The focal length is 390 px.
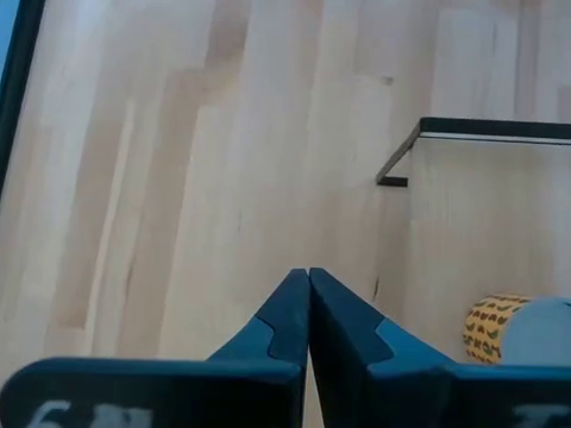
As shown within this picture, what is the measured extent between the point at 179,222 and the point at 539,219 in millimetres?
359

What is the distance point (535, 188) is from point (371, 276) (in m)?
0.192

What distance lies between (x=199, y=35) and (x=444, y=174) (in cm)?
36.5

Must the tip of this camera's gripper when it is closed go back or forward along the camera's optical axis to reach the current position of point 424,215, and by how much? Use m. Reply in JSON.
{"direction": "forward", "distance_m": 0.190}

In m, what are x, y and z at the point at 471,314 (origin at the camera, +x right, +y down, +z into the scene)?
(0.135, 0.073, 0.282)

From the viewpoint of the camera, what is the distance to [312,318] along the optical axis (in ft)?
0.285

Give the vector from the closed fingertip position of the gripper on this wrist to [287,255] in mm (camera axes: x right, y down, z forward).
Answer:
(-4, 27, 338)

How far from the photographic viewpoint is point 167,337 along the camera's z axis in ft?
1.444

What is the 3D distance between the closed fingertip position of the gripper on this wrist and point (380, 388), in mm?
57

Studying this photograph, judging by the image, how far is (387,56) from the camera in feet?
1.569

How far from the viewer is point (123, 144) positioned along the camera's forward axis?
0.478m

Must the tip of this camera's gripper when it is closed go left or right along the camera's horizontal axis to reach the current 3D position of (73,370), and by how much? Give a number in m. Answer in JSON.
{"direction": "left", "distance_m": 0.025}

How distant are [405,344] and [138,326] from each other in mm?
440

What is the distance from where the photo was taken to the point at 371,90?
0.472 m

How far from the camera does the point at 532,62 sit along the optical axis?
1.535 ft

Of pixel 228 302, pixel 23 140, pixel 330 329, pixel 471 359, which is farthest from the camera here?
pixel 23 140

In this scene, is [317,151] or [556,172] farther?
[317,151]

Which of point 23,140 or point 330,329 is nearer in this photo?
point 330,329

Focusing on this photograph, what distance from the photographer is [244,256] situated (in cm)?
45.0

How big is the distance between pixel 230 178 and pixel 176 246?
104 mm

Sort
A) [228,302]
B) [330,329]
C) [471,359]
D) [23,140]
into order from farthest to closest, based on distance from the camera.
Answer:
[23,140] → [228,302] → [471,359] → [330,329]

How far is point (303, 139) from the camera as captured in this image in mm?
468

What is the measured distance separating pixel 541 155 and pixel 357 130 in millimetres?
206

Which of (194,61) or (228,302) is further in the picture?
(194,61)

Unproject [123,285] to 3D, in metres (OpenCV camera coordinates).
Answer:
(-0.195, 0.086, 0.451)

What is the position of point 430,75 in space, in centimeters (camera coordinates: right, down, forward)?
(17.4, -16.7, 47.1)

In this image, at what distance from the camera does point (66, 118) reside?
48.7 centimetres
